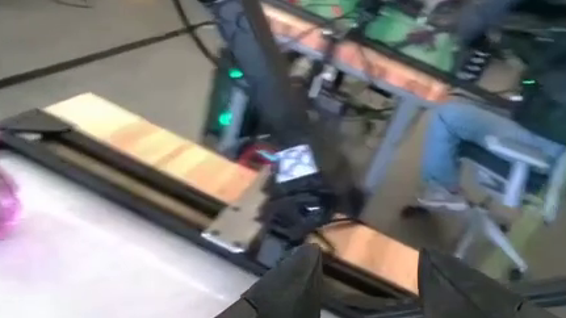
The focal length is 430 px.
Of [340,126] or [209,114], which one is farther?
[340,126]

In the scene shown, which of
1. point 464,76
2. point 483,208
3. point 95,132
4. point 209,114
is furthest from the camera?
point 209,114

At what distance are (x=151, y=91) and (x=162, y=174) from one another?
2.10 m

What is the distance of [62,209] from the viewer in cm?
50.5

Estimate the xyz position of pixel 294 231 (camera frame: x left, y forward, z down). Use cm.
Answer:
(-1.3, 45.0, 7.8)

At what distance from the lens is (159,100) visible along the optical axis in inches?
98.36

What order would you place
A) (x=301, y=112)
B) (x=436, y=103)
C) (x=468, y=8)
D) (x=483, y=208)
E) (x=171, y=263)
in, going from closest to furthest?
(x=468, y=8) < (x=301, y=112) < (x=171, y=263) < (x=436, y=103) < (x=483, y=208)

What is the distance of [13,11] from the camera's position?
291.2 cm

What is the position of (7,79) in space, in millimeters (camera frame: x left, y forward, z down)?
(1331, 2277, -379)

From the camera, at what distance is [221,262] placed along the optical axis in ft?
1.63

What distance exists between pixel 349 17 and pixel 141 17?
2355mm

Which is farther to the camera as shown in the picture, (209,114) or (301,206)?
(209,114)

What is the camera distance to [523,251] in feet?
7.19

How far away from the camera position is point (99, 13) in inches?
128.46

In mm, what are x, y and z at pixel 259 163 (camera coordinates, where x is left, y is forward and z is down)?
(78, 1515, 18)

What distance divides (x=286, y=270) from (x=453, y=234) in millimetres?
2238

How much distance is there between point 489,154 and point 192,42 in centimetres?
235.7

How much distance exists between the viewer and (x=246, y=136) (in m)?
1.74

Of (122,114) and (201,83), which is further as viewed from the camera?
(201,83)

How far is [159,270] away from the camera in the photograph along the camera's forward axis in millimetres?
468

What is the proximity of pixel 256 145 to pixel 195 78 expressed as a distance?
4.601 feet

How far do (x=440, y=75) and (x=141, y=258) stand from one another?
1257 millimetres

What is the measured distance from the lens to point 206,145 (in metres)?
2.20
